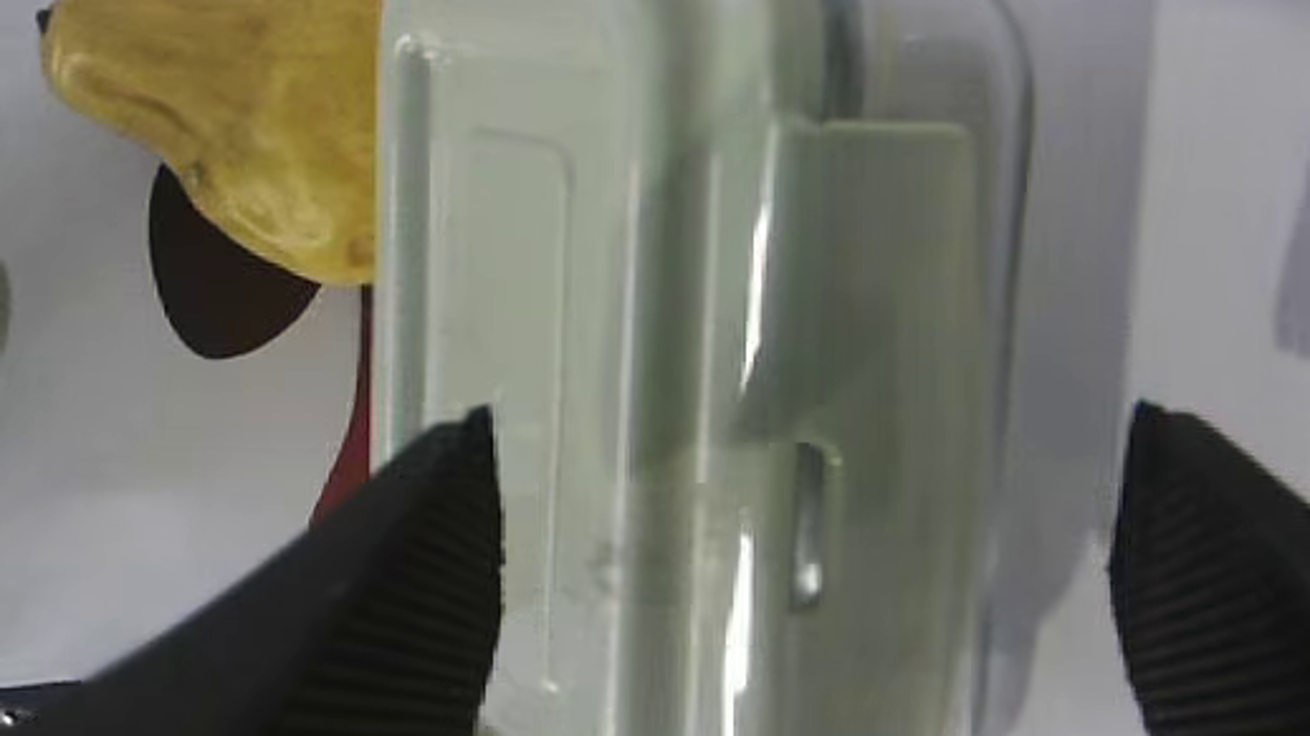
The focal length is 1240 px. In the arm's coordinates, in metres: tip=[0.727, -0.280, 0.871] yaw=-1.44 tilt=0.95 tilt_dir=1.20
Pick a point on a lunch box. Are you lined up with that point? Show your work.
Lunch box: at (709, 357)
Going straight down, the gripper lands at: (869, 481)
Gap right in the image: about -0.012 m
Gap up in the image: about 0.013 m
Image right, in the arm's axes = (cos(yaw), sin(yaw)) = (cos(-1.44), sin(-1.44)) = (0.130, -0.991)
Image up, in the arm's axes = (-sin(yaw), cos(yaw)) = (0.991, 0.130)
Move = gap right * image right + gap up * image up = -0.012 * (0.130, -0.991) + 0.013 * (0.991, 0.130) = (0.011, 0.014) m
New position = tip + move = (0.727, -0.280) + (0.011, 0.014) = (0.738, -0.266) m
Length of the move = sqrt(0.011^2 + 0.014^2) = 0.018 m
Lined up (within 0.02 m)? 0.018 < 0.02, so yes
